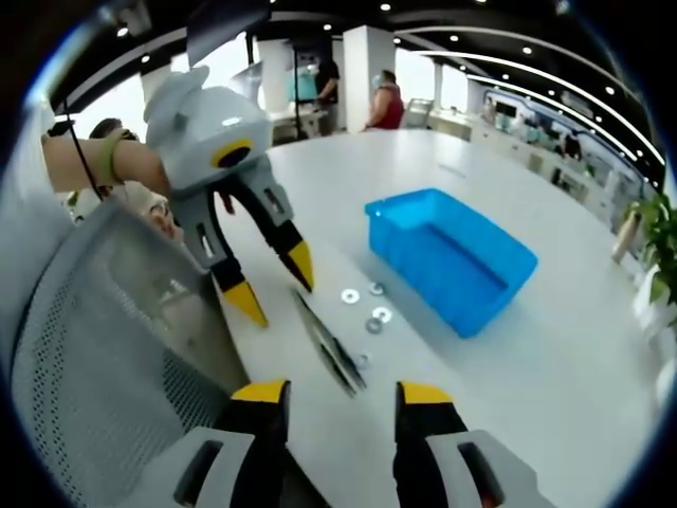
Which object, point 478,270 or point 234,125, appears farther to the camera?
point 478,270

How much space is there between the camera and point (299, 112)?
1.835 metres

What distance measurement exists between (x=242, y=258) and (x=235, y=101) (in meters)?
0.193

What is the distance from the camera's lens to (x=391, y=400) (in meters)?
0.143

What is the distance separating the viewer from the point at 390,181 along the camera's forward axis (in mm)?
413

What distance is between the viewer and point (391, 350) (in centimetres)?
17.2

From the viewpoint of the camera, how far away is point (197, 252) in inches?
5.63

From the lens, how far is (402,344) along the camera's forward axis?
175 millimetres

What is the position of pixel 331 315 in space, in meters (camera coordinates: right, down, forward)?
(-0.009, 0.039, 0.198)

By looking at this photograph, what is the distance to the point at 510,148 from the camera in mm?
1636

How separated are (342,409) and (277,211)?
0.164 meters

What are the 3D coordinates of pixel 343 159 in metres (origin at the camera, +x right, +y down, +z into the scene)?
(0.005, -0.288, 0.523)

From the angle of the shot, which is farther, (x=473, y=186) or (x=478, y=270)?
(x=473, y=186)

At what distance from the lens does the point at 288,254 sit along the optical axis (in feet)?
0.618

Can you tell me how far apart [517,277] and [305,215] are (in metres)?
0.294

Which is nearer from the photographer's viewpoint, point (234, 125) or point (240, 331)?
point (234, 125)

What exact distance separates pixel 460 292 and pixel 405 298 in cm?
6.1

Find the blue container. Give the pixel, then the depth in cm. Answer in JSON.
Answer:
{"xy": [450, 255], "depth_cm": 24.8}

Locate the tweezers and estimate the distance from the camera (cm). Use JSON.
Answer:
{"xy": [329, 347], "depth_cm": 17.5}
